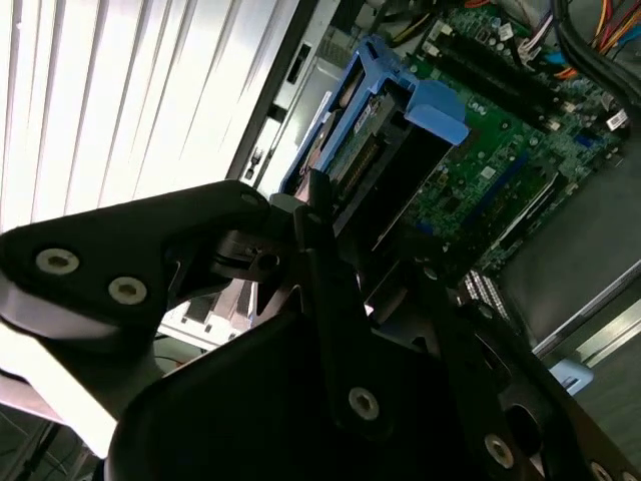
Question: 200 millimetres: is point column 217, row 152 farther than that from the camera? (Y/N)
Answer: Y.

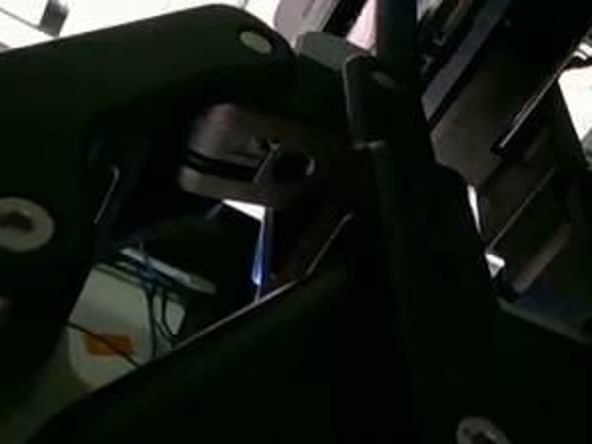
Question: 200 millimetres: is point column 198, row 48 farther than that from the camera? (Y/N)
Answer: N.

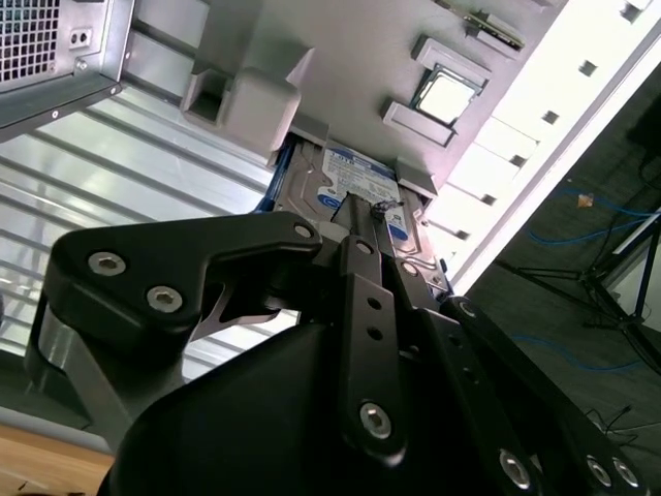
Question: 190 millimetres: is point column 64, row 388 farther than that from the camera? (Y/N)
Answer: N.

